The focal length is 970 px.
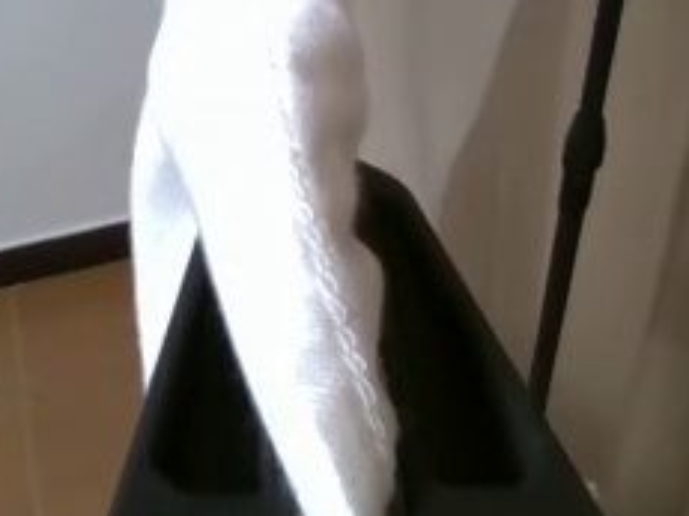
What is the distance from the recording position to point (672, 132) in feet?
3.436

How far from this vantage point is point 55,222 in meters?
1.949

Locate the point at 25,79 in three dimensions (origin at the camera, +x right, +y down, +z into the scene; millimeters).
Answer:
(-604, -338, 1751)

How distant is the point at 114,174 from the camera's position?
1.925 metres

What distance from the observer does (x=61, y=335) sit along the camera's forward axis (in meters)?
1.849

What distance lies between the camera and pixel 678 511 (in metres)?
1.260

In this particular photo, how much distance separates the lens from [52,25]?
171.2cm

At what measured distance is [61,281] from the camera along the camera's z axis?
198.7 centimetres

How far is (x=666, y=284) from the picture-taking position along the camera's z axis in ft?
3.733

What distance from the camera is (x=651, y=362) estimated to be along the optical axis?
1.215m

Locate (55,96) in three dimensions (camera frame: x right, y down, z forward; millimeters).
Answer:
(-558, -309, 1792)
